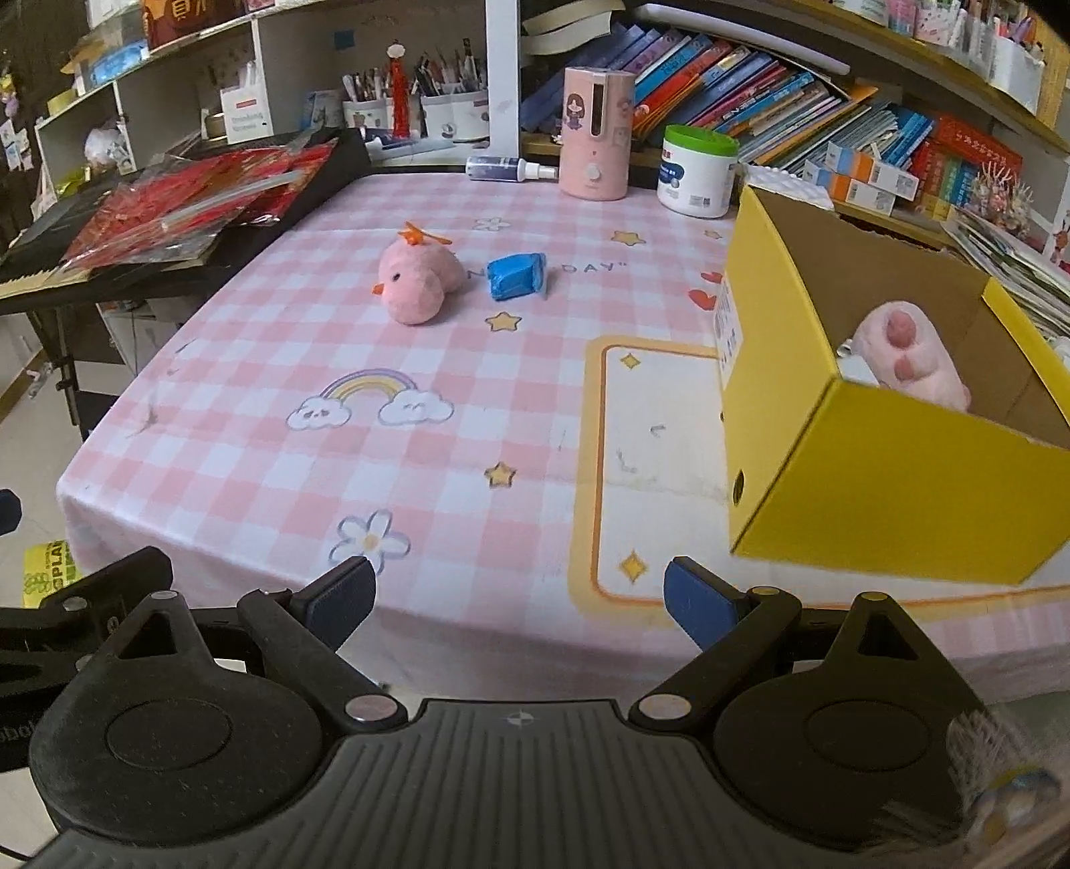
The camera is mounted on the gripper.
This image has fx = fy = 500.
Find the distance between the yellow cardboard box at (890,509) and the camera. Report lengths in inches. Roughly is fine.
7 inches
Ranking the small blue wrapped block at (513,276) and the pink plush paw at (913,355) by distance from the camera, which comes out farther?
The small blue wrapped block
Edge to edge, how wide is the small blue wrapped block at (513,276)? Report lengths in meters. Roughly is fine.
0.05 meters
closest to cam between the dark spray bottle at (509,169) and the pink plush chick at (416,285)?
The pink plush chick
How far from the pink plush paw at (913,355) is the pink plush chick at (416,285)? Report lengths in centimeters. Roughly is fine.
35 centimeters
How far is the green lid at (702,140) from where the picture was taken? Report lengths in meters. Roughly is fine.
0.46 meters
